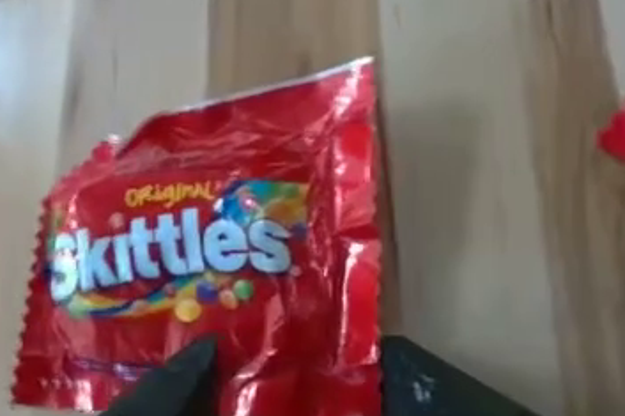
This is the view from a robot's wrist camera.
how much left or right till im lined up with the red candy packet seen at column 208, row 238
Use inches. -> 0.8 inches left.
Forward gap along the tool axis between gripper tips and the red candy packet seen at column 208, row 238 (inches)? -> 0.6 inches.
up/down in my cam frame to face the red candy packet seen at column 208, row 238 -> Up.
